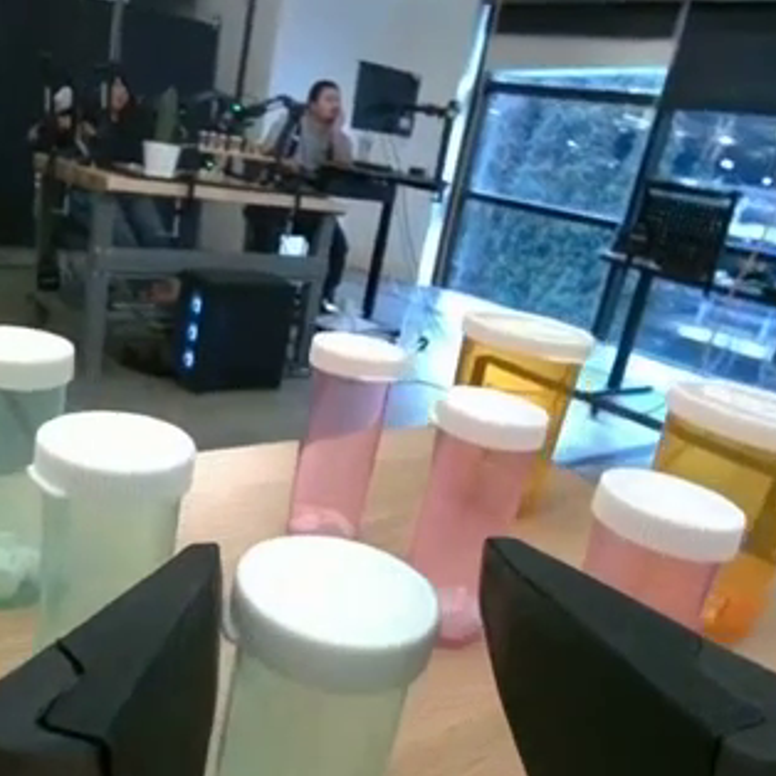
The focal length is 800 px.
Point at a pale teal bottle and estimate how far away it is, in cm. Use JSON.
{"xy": [8, 359], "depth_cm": 17.0}
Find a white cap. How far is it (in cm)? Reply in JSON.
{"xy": [332, 604], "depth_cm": 10.2}
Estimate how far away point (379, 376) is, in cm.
22.0
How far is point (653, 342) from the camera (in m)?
4.036
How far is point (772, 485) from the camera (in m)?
0.211
